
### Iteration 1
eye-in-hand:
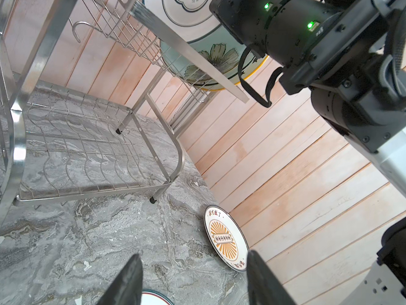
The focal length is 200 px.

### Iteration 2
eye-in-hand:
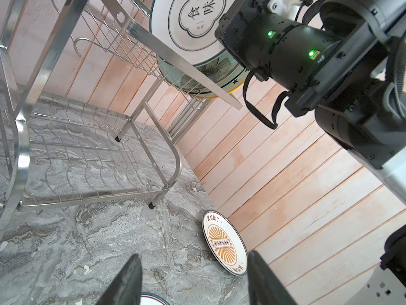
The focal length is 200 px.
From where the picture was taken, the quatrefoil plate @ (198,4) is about 335 millimetres away.
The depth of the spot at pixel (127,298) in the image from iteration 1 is 67 millimetres.
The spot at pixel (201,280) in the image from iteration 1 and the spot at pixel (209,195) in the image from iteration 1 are 305 millimetres apart.
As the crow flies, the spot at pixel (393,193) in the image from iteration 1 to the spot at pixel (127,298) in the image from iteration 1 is 773 millimetres.
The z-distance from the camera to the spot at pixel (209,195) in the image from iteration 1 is 748 millimetres.
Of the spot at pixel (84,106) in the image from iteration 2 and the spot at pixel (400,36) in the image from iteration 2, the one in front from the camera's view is the spot at pixel (400,36) in the image from iteration 2.
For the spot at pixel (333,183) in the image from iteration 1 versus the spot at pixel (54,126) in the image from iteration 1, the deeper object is the spot at pixel (333,183) in the image from iteration 1.
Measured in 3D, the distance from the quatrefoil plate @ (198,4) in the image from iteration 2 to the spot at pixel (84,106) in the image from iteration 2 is 349 millimetres.
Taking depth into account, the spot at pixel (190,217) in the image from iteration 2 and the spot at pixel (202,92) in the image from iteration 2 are 372 millimetres apart.
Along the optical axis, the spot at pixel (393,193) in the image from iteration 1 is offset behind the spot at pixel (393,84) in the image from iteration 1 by 445 millimetres.
